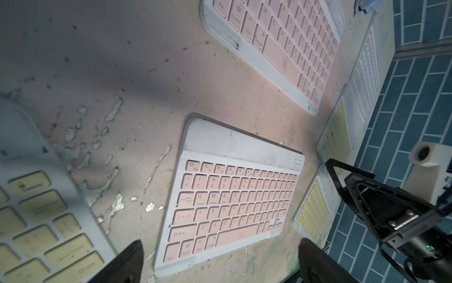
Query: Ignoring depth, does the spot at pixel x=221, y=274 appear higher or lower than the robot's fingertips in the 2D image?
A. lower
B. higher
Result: A. lower
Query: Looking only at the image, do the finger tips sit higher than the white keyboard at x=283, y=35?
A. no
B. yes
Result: A. no
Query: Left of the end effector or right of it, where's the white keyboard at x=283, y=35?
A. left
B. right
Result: B. right
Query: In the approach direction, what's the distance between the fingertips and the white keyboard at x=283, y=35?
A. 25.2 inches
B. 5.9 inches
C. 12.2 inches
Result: B. 5.9 inches
